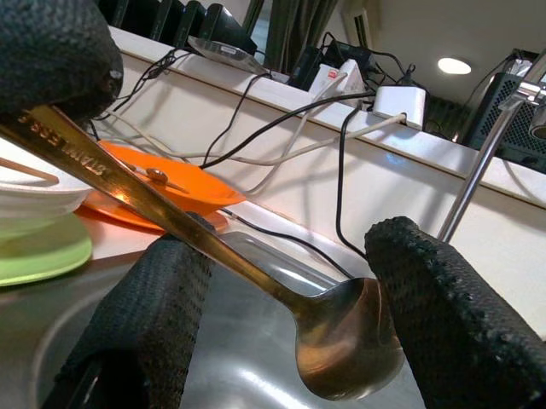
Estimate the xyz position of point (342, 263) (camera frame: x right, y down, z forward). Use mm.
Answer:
(107, 94, 522)

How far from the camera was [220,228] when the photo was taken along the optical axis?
1.481 ft

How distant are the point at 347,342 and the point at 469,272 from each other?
58 mm

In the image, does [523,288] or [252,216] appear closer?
[523,288]

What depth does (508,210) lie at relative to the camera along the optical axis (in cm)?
45.1

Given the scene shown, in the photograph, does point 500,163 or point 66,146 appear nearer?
point 66,146

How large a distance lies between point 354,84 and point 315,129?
9.5 centimetres

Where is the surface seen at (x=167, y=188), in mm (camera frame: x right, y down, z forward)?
(-109, -14, 355)

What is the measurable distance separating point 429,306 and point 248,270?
0.042 m

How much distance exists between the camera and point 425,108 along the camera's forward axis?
0.462 meters

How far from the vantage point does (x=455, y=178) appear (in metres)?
0.476

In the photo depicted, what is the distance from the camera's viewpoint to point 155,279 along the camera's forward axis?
0.068 meters

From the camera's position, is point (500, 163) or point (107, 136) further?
point (107, 136)

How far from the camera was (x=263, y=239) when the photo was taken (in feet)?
1.731

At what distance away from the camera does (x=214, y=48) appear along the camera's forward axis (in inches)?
21.50

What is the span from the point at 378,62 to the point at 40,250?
0.557 m

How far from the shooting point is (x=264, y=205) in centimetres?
59.2
